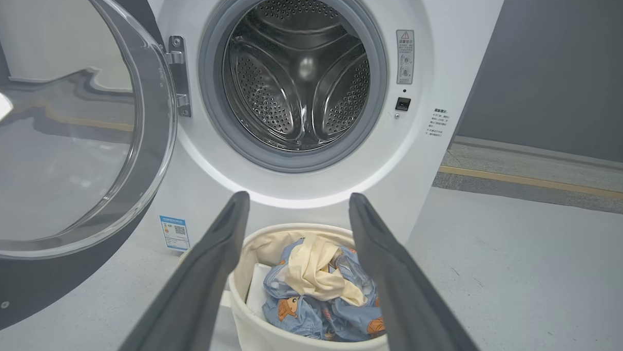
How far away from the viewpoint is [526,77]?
3.911ft

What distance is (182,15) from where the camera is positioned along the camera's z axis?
38.5 cm

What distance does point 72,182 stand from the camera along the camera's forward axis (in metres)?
0.29

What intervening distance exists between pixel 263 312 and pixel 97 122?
399mm

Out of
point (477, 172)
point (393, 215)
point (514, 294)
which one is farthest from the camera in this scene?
point (477, 172)

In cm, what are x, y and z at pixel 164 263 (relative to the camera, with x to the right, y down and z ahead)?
(-39.9, 23.9, 66.9)

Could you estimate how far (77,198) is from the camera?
299 millimetres

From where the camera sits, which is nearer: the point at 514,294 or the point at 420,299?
the point at 420,299

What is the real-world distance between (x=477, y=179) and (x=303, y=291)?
111.5 centimetres

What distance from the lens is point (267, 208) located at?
558 millimetres

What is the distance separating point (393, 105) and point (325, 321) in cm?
39.2

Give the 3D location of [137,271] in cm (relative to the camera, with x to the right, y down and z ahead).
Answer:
(-45.5, 25.0, 63.8)

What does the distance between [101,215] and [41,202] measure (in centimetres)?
6.5

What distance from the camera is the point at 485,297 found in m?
0.68

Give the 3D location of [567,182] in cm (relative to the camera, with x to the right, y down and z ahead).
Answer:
(119.7, 3.2, 113.5)

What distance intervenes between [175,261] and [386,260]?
29.77 inches

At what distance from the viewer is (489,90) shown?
1.25 meters

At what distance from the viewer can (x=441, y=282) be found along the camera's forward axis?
2.334 feet

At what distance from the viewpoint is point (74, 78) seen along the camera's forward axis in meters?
0.26

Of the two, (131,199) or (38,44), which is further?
(131,199)

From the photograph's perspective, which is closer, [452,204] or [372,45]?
[372,45]

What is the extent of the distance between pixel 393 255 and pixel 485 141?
62.52 inches

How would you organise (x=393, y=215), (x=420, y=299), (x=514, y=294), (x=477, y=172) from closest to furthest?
(x=420, y=299)
(x=393, y=215)
(x=514, y=294)
(x=477, y=172)
